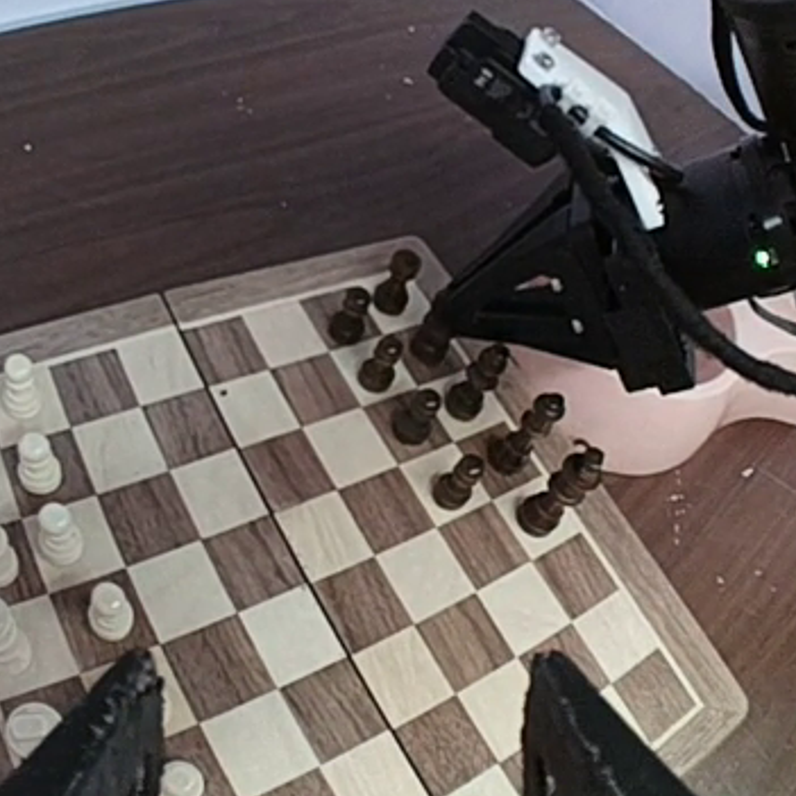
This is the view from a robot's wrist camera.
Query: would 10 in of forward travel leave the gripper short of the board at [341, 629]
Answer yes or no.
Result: no
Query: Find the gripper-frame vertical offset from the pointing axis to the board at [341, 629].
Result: 5.0 in down
